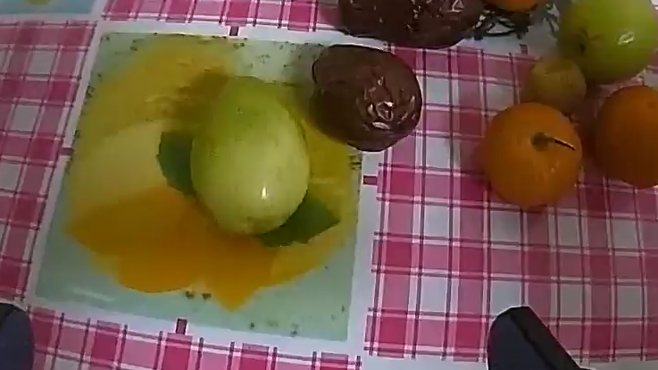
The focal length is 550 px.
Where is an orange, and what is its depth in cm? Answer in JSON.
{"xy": [527, 156], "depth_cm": 16.3}
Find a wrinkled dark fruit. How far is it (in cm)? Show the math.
Location: (369, 92)
Edges: (312, 98), (421, 98)
Apparent span = 421 − 312 = 109 px
Actual span ≈ 3.7 cm
Depth = focal length × actual span / apparent span = 550 × 3.7 / 109 = 18.7 cm
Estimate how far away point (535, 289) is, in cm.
16.9
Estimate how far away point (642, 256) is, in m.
0.168
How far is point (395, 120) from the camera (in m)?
0.175
